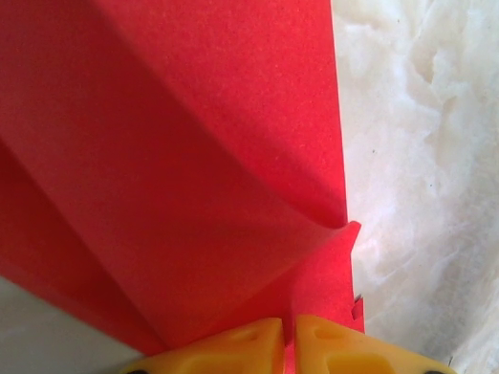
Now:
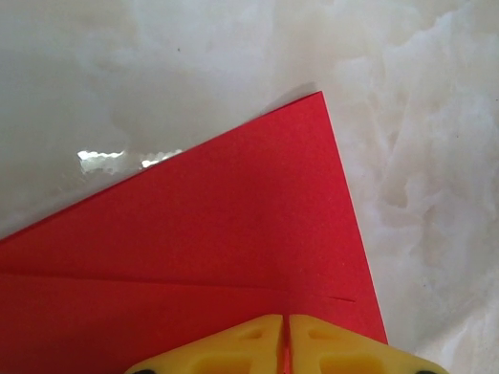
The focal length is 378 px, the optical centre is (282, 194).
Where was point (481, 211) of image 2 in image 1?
[492, 127]
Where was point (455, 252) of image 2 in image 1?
[463, 161]
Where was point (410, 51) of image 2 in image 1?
out of view
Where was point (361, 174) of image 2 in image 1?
[397, 18]
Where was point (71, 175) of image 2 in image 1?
out of view
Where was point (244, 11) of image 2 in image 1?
out of view
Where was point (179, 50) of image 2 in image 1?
out of view
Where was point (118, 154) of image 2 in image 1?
out of view
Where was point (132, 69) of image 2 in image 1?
out of view
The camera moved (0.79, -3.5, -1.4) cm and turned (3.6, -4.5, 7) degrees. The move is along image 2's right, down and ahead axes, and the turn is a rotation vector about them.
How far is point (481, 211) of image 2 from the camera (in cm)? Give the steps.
In image 1: (492, 127)
Lens distortion: small
With the camera's turn undone = (492, 127) rotated by (-3.6, 4.5, -7) degrees = (521, 121)
Parallax in y = 121 - 211 = -90 px
Pixels from centre = 121 - 194 = -73 px
Depth = (focal length × move down - pixels from centre × move ahead) / parallax = (378 × (-3.5) - (-73) × (-1.4)) / (-90) = (-1323 - 102.2) / (-90) = -1425.2 / (-90) = 15.8 cm
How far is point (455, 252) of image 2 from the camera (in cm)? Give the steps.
In image 1: (463, 161)
Lens distortion: small
With the camera's turn undone = (463, 161) rotated by (-3.6, 4.5, -7) degrees = (496, 159)
Parallax in y = 159 - 252 = -93 px
Pixels from centre = 159 - 194 = -35 px
Depth = (focal length × move down - pixels from centre × move ahead) / parallax = (378 × (-3.5) - (-35) × (-1.4)) / (-93) = (-1323 - 49) / (-93) = -1372 / (-93) = 14.8 cm
